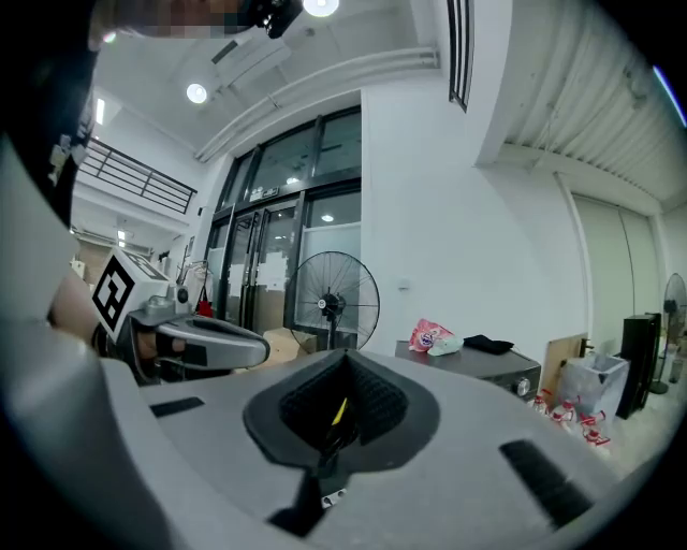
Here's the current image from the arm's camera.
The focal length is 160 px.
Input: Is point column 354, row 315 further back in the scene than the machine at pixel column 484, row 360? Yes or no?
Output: yes
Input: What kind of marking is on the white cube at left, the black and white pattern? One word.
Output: Fiducial
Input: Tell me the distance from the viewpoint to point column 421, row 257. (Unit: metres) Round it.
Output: about 1.3 metres
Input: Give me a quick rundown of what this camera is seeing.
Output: It's a fisheye view of a white-walled indoor space with tall dark-framed glass doors and a big black fan standing near them. Grey gripper hardware fills the foreground, and a pink and white bag and a black item sit on a grey surface behind it. On the right there's a bin with a clear liner, some bottles with red tops on the floor and another fan.
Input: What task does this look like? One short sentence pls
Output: Someone seems to be handling a gripper device, but no specific task is clear from this frame.
